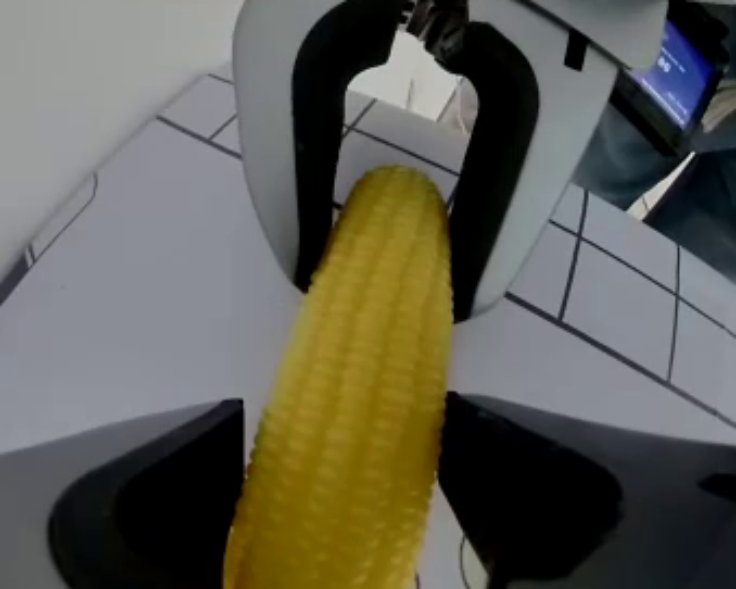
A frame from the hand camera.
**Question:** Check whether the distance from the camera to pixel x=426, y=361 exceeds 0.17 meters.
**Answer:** No

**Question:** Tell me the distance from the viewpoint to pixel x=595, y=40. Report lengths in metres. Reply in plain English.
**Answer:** The z-distance from the camera to pixel x=595, y=40 is 0.064 meters.

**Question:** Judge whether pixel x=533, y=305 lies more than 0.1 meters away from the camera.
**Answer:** Yes

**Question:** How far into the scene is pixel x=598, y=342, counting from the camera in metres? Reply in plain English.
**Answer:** The distance from the camera to pixel x=598, y=342 is 0.130 meters.

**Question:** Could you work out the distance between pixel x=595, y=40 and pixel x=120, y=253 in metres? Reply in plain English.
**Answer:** From pixel x=595, y=40 to pixel x=120, y=253 it is 0.198 meters.

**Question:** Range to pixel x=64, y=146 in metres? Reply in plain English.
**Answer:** The image puts pixel x=64, y=146 at a depth of 0.120 meters.

